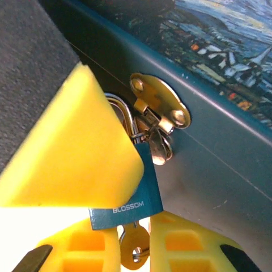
> Could you estimate how far the padlock at (141, 190) is from the camera? Round it.
Approximately 3 inches.
> Could you estimate how far point (141, 47) is from the camera? Round it.
Approximately 3 inches.
> Could you estimate how far point (164, 74) is from the camera? Round it.
Approximately 3 inches.
> Could you estimate how far the key at (132, 249) is from the camera? Round it.
Approximately 3 inches.
> Could you estimate how far point (155, 198) is from the camera? Round it.
Approximately 3 inches.
> Could you estimate how far point (117, 35) is from the camera? Round it.
Approximately 3 inches.
> Depth estimate for point (140, 154), please. Round it.
Roughly 3 inches.
